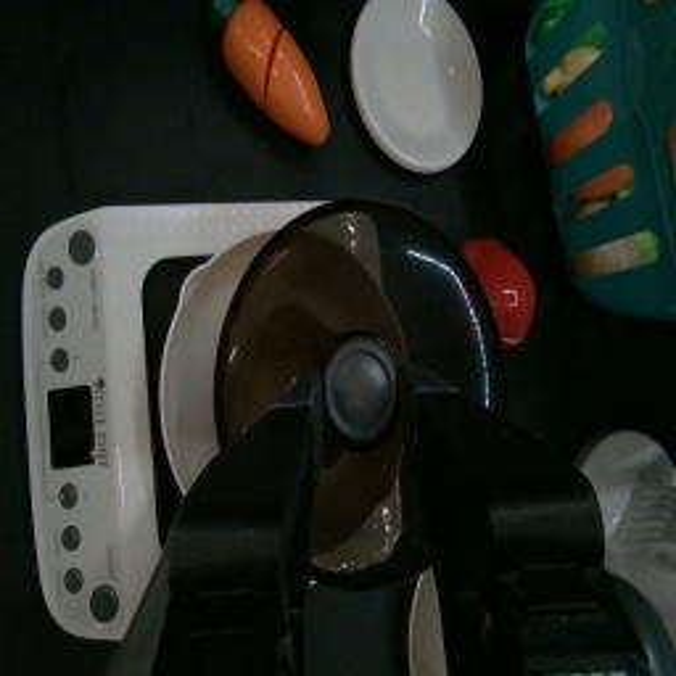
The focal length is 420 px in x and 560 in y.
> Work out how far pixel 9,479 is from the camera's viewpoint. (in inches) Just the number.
8.1
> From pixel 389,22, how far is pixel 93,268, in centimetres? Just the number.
21.8
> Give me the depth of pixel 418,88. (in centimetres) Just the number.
28.1
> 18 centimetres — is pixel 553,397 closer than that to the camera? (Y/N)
N.
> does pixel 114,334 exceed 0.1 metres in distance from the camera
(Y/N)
Y.
